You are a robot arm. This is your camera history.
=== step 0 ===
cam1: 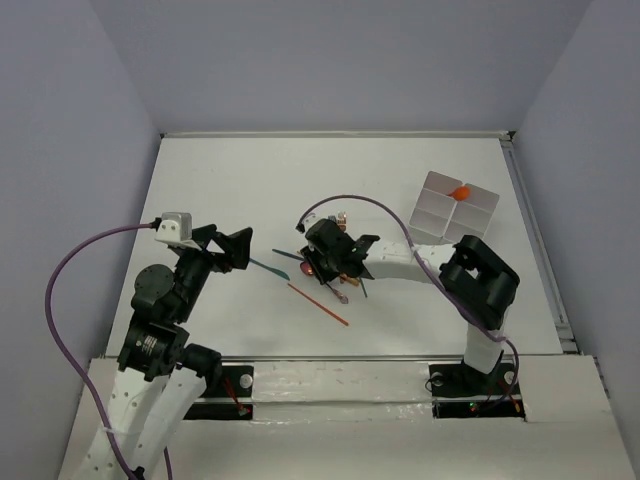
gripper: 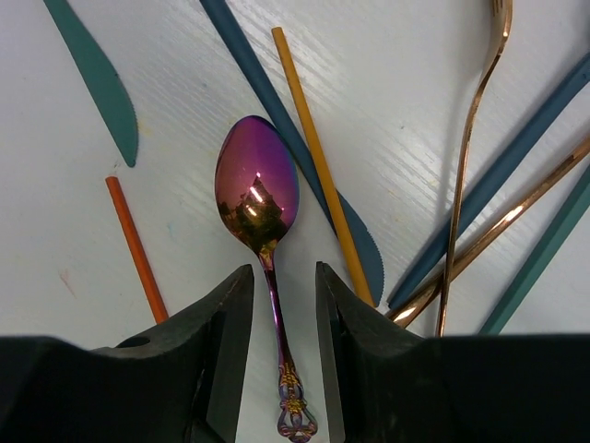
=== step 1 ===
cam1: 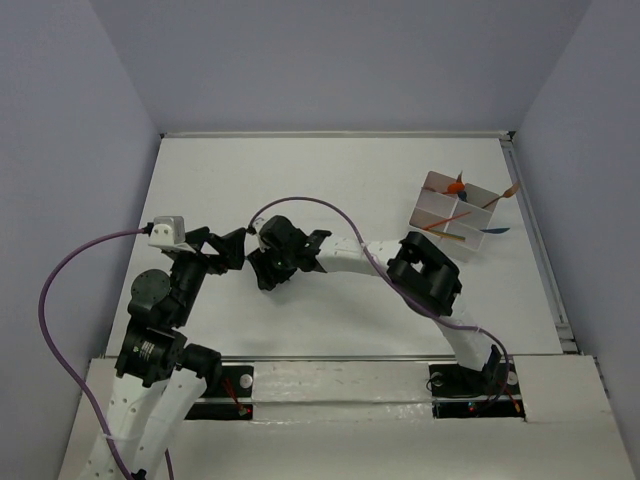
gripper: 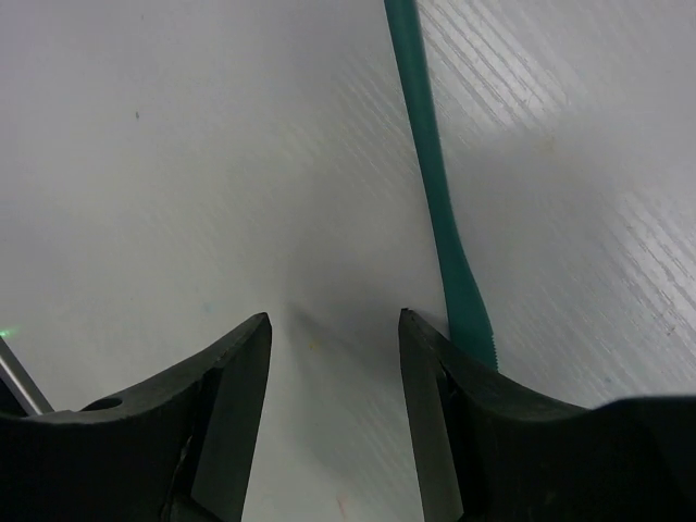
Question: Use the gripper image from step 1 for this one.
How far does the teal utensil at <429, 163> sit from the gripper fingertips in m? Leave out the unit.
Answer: 0.061

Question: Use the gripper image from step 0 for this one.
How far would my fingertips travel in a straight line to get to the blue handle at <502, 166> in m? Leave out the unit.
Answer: 0.098

